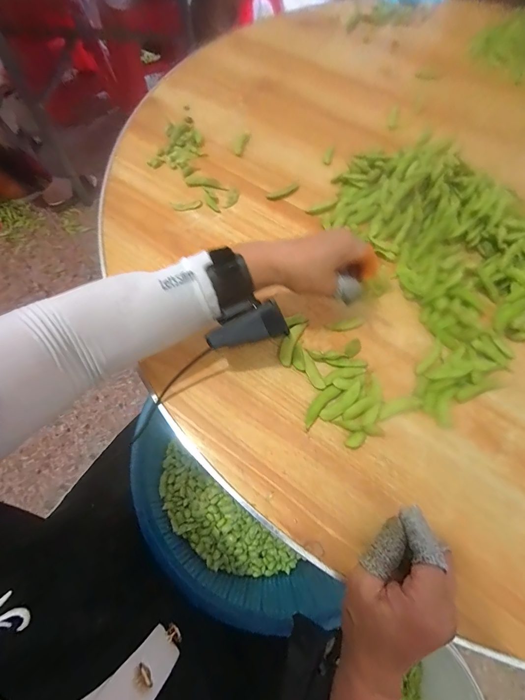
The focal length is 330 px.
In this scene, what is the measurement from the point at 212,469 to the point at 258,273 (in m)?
0.19

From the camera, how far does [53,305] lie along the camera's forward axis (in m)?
0.26

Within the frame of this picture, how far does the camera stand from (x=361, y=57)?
670mm

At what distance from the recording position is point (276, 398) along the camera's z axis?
0.34 meters

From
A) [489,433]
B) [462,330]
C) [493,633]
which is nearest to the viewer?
[493,633]

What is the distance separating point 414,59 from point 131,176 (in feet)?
2.07

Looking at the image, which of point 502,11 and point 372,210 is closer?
point 372,210

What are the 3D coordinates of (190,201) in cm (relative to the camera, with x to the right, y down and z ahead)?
(-10.1, -20.9, 45.9)

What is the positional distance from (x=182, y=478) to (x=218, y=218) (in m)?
0.38

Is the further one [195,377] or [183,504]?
[183,504]

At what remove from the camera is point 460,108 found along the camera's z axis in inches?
22.56

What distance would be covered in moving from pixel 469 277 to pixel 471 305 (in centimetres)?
4.0

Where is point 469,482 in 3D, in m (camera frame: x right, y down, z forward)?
(0.198, 0.126, 0.311)

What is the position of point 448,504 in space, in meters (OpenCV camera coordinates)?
(0.172, 0.143, 0.303)

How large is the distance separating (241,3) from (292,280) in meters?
2.20

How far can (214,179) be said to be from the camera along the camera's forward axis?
1.562ft

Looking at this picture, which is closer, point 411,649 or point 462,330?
point 411,649

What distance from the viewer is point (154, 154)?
0.50m

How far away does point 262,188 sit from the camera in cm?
47.1

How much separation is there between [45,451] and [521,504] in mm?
1222

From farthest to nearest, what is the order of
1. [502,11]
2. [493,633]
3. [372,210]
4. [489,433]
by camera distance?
[502,11], [372,210], [489,433], [493,633]

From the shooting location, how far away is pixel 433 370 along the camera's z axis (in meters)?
0.35

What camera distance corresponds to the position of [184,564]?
414 millimetres
